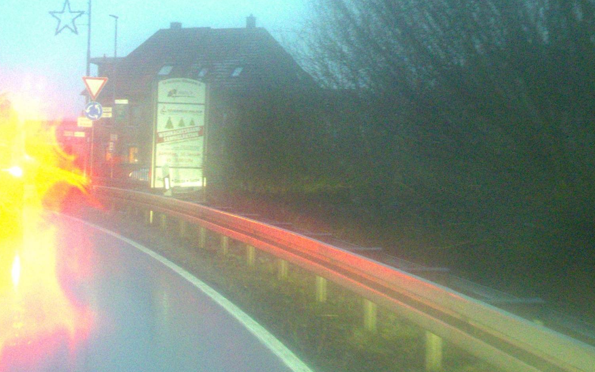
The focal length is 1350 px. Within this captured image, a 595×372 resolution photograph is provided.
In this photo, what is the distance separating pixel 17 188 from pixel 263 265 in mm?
12280

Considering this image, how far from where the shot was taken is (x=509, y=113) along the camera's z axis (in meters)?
15.6

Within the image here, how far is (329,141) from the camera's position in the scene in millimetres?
22676

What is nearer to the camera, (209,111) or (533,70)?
(533,70)

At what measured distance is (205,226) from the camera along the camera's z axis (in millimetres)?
22918

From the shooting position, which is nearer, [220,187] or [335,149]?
[335,149]

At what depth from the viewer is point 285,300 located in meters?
14.0

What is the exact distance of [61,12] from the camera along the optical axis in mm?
41725

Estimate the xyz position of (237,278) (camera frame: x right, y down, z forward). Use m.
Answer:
(-0.69, 1.06, 15.61)

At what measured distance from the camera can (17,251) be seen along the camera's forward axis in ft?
92.6

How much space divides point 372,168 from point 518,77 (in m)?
7.09

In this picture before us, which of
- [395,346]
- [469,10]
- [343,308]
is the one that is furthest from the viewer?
[469,10]

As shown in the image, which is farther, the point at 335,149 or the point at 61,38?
the point at 61,38

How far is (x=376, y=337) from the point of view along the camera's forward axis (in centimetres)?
1105

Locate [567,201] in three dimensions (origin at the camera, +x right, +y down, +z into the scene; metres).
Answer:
(3.03, 0.17, 15.24)

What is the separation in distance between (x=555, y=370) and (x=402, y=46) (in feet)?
27.1

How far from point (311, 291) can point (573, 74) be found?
360 cm

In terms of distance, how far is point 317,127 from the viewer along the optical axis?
22609 mm

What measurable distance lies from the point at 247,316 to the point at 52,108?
3042cm

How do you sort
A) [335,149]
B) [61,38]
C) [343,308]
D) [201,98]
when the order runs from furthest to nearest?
[61,38] → [201,98] → [335,149] → [343,308]

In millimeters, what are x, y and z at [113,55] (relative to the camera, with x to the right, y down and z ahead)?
(-5741, -4031, 42128)

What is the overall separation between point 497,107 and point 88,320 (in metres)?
29.7

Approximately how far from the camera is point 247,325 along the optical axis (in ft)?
40.5
